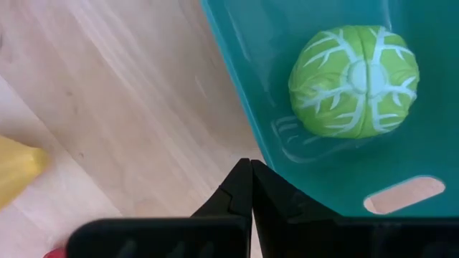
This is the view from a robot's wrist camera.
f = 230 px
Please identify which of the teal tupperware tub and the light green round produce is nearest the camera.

the light green round produce

